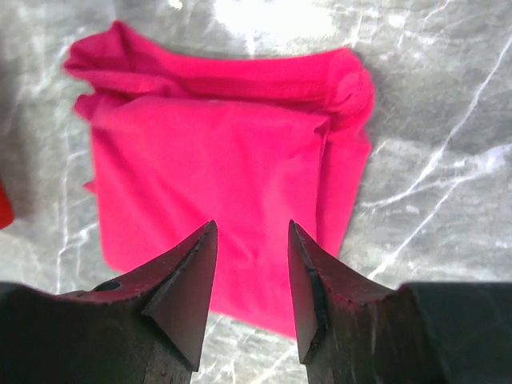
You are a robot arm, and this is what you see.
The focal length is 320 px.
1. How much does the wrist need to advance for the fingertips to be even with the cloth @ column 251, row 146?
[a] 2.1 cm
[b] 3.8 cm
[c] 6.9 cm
c
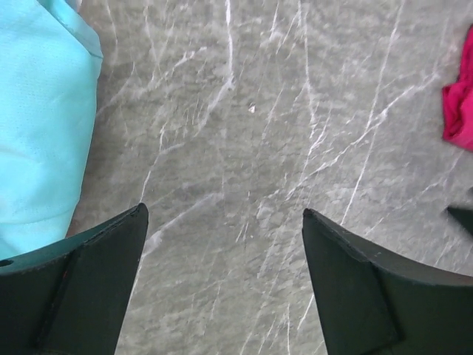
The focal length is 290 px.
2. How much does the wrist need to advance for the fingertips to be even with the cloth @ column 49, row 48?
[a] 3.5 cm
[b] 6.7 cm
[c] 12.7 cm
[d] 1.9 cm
b
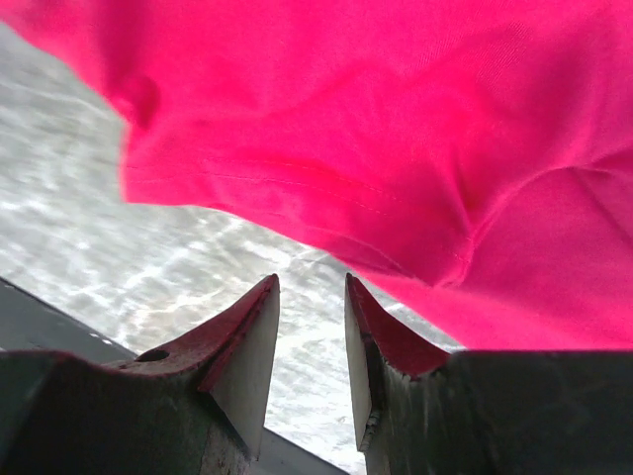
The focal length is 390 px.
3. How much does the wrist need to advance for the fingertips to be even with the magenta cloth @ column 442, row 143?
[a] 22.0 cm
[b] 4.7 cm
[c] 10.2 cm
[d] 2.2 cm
d
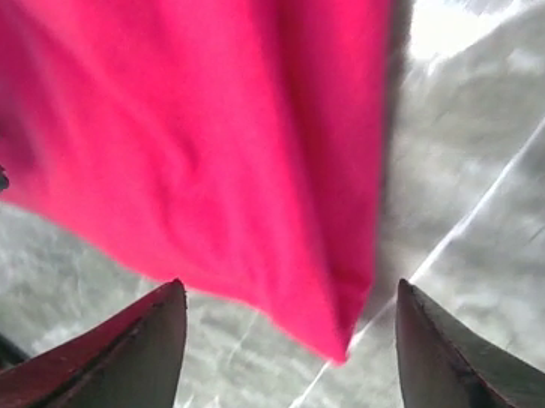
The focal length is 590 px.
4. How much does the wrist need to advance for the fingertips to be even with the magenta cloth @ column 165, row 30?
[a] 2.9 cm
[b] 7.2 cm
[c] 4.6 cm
b
